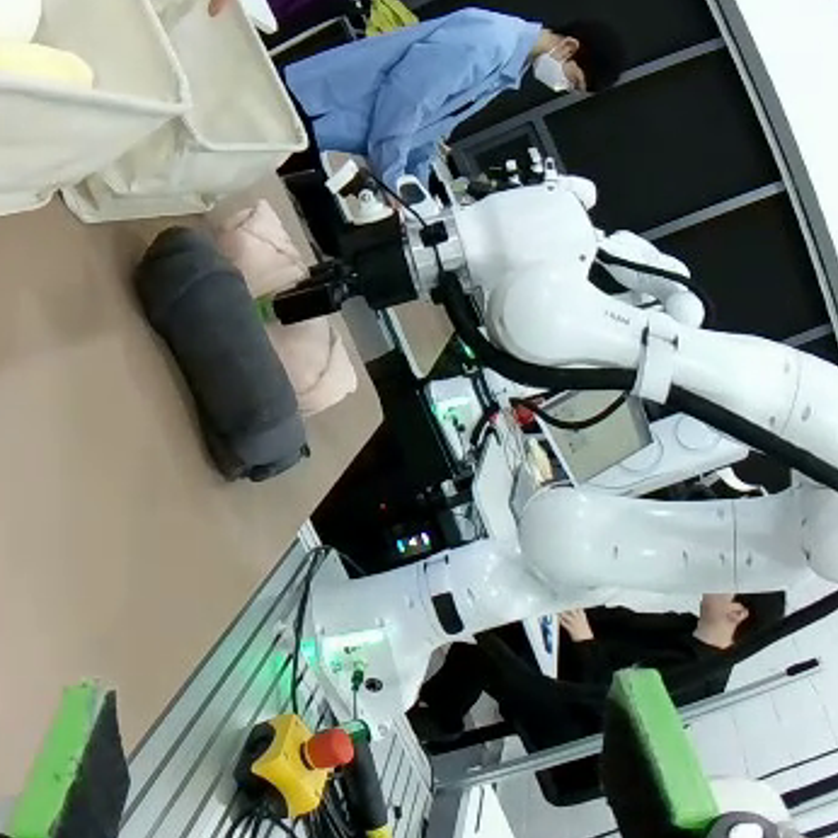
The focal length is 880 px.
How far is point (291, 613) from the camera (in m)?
1.053
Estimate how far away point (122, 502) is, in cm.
56.0
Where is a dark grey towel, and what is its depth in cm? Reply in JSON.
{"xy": [194, 296], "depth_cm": 65.7}
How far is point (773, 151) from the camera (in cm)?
365.8
